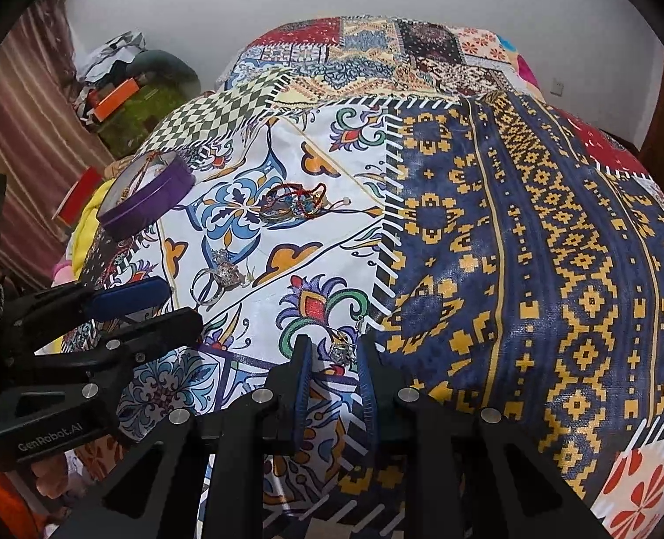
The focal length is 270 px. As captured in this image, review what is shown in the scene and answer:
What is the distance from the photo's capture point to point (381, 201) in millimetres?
169

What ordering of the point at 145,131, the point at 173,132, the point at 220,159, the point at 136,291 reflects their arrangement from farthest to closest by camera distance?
the point at 145,131 > the point at 173,132 > the point at 220,159 > the point at 136,291

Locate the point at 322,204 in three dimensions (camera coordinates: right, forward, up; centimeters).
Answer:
(-0.6, 17.1, 4.2)

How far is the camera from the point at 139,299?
12.6cm

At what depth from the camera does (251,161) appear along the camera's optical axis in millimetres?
212

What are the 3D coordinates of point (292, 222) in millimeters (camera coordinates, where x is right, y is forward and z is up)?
(-24, 165, 29)

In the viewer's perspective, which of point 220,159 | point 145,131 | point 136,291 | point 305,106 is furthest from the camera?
point 145,131

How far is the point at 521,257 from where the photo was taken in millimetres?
89

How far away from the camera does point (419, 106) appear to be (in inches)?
7.00

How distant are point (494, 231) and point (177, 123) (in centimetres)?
38.4

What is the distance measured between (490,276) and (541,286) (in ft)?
0.08

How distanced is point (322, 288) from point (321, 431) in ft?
0.23

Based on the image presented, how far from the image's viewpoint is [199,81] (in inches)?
48.31

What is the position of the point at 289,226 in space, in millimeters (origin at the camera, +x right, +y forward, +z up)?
(-26, 164, 27)

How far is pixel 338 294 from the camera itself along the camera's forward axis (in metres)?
0.13

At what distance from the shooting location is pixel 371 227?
15.4 cm

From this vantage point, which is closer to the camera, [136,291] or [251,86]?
[136,291]

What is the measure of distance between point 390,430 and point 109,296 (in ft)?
0.50

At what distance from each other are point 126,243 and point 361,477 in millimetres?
250

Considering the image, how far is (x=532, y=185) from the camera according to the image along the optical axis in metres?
0.11

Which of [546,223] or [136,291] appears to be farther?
[136,291]

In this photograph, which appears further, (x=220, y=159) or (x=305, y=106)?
(x=220, y=159)

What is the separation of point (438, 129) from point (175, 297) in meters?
0.21
